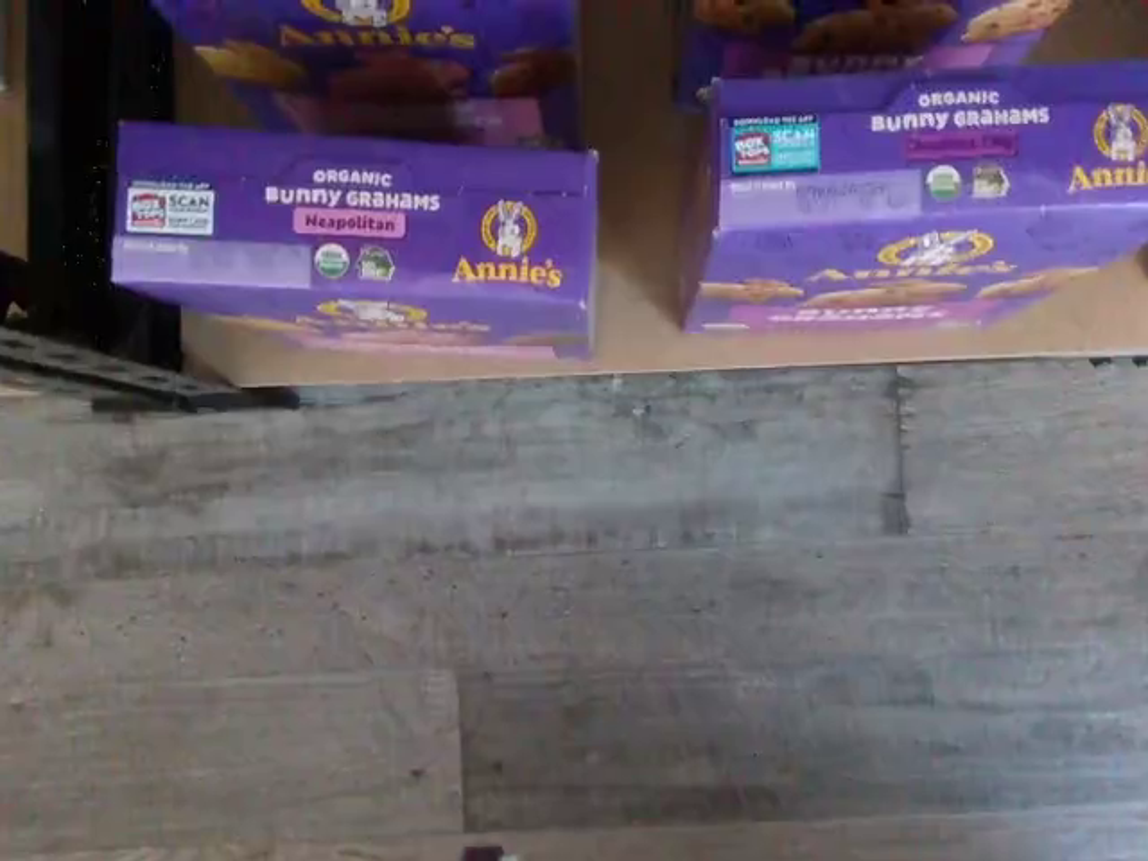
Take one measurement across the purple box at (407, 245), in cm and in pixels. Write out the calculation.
Real span ≈ 13.6 cm
Edges: (117, 227), (595, 258)
Span in the image = √((595 − 117)² + (258 − 227)²) = 479 px
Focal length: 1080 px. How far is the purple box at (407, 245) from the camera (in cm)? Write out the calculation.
Depth = focal length × real span ÷ span in the image = 1080 × 13.6 ÷ 479 = 30.7 cm
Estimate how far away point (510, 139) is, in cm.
47.5
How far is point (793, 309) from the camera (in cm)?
43.0
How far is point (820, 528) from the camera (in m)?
0.569
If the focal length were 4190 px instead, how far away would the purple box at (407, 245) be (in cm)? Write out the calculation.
Depth = focal length × real span ÷ span in the image = 4190 × 13.6 ÷ 479 = 119.0 cm
